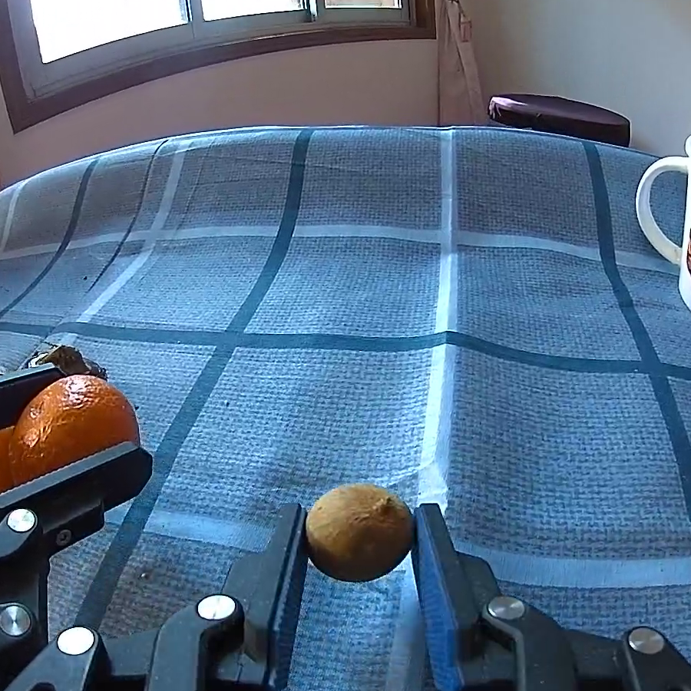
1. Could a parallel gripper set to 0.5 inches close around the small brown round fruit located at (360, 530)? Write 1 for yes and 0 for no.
0
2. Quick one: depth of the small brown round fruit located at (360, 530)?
4.2 inches
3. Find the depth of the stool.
57.1 inches
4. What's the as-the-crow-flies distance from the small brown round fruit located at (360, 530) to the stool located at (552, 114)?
74.5 inches
